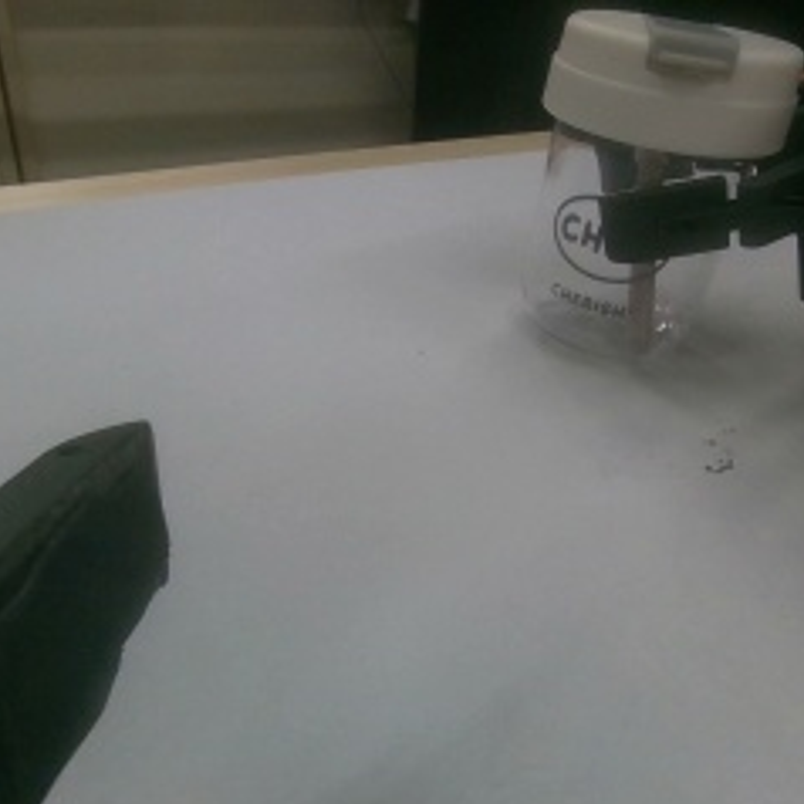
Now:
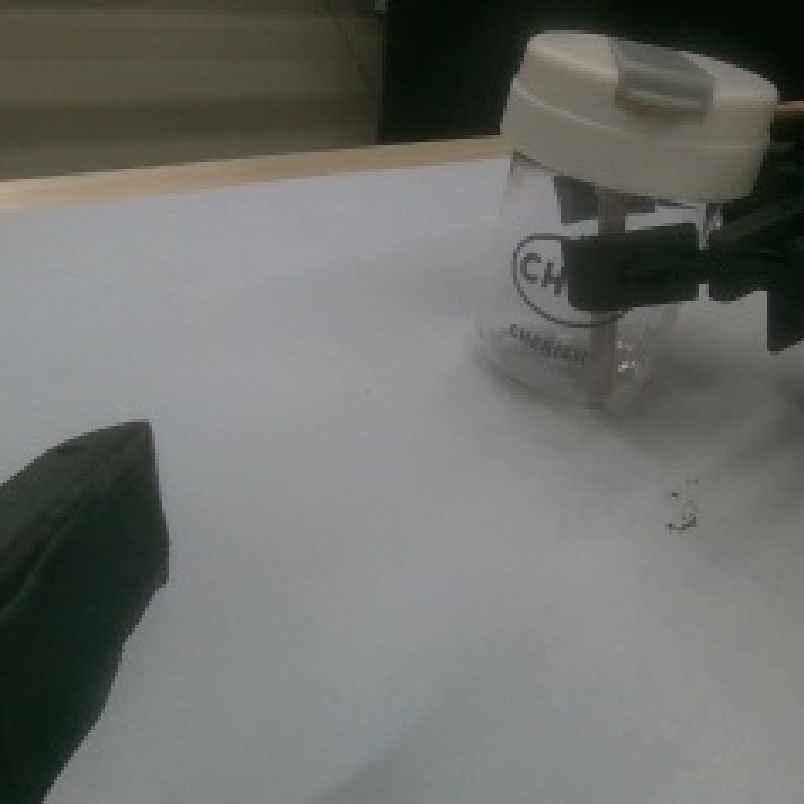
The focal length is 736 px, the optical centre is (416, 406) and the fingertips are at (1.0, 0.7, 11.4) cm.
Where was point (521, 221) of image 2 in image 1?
[564, 191]
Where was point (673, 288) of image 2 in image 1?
[705, 236]
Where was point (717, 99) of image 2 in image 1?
[743, 59]
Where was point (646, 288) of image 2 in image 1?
[679, 237]
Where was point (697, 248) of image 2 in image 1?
[726, 197]
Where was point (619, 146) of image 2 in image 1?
[652, 107]
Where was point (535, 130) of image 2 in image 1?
[574, 97]
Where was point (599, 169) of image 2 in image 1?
[635, 129]
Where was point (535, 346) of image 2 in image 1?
[576, 302]
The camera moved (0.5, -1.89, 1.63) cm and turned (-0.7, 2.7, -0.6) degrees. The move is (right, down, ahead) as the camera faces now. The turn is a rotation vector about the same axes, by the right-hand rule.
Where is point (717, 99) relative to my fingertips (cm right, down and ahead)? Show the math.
Match in image 1: (743, 59)
Lens distortion: small
Without the rotation = (743, 59) rotated by (0.7, -2.7, 0.6) degrees = (708, 58)
Shift in y = 58 − 99 = -41 px
Pixels from centre = 58 − 406 = -348 px
Depth = (focal length × move down − pixels from centre × move ahead) / shift = (736 × (-1.89) − (-348) × 1.63) / (-41) = (-1391.04 − (-567.24)) / (-41) = -823.8 / (-41) = 20.1 cm
Right of the camera = (x − centre x) × depth / focal length = (717 − 416) × 20.1 / 736 = 8.2 cm
Down from the camera = (y − centre y) × depth / focal length = (99 − 406) × 20.1 / 736 = -8.4 cm
From the fingertips = (right, down, depth) − fingertips = (8.2, -8.4, 20.1) − (1.0, 0.7, 11.4) = (7.2, -9.1, 8.7) cm
Between the fingers? no
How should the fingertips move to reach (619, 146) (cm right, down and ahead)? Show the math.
Match in image 1: (652, 107)
Lens distortion: small
Without the rotation = (652, 107) rotated by (0.7, -2.7, 0.6) degrees = (618, 103)
Shift in y = 103 − 146 = -43 px
Pixels from centre = 103 − 406 = -303 px
Depth = (focal length × move down − pixels from centre × move ahead) / shift = (736 × (-1.89) − (-303) × 1.63) / (-43) = (-1391.04 − (-493.89)) / (-43) = -897.15 / (-43) = 20.9 cm
Right of the camera = (x − centre x) × depth / focal length = (619 − 416) × 20.9 / 736 = 5.8 cm
Down from the camera = (y − centre y) × depth / focal length = (146 − 406) × 20.9 / 736 = -7.4 cm
From the fingertips = (right, down, depth) − fingertips = (5.8, -7.4, 20.9) − (1.0, 0.7, 11.4) = (4.8, -8.1, 9.5) cm
Between the fingers? no
